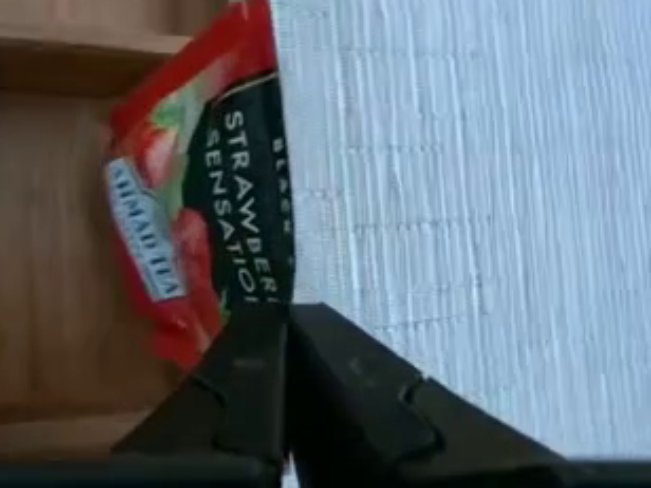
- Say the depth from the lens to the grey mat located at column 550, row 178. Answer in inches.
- 9.9 inches
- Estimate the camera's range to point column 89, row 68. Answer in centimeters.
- 15.1 centimeters
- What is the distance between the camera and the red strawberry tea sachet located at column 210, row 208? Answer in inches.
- 5.3 inches
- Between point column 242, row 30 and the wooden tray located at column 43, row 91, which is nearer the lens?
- Point column 242, row 30
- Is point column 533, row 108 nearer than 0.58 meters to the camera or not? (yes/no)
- Yes
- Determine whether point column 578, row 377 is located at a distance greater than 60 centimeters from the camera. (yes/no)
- No
